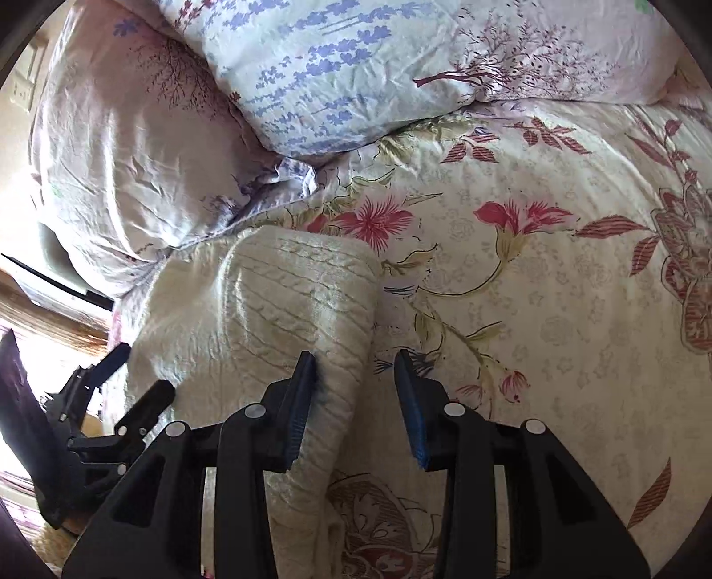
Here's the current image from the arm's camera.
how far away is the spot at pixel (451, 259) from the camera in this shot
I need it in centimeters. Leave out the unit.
13.3

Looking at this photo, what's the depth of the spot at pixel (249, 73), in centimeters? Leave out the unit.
12.0

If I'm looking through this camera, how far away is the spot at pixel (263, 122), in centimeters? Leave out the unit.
15.7

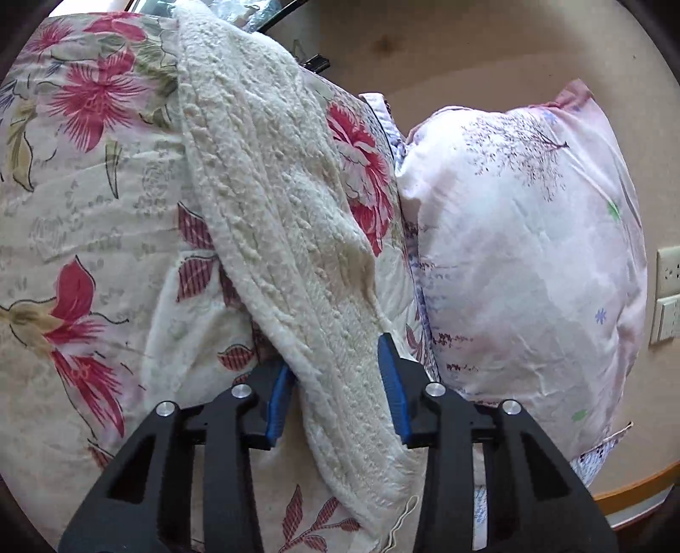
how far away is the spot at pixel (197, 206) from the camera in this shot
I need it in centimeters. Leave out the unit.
8.6

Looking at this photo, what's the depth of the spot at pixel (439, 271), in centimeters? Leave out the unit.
25.4

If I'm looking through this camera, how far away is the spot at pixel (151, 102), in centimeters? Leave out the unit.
6.6

